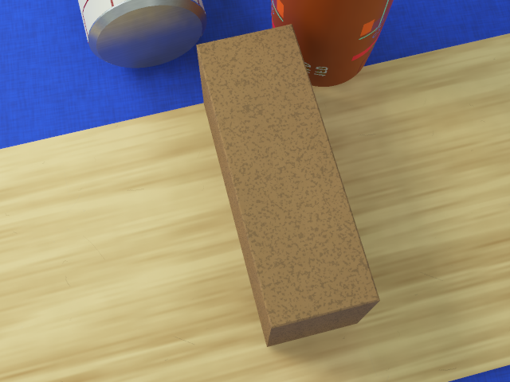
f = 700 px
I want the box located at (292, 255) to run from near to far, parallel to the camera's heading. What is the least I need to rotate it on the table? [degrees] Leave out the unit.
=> 16
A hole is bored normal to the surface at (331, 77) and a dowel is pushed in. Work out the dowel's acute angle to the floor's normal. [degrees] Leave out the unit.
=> 85
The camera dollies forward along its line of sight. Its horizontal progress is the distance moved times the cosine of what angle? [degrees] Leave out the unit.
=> 71
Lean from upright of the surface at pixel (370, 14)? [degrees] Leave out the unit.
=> 1
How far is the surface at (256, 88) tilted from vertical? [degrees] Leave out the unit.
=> 90
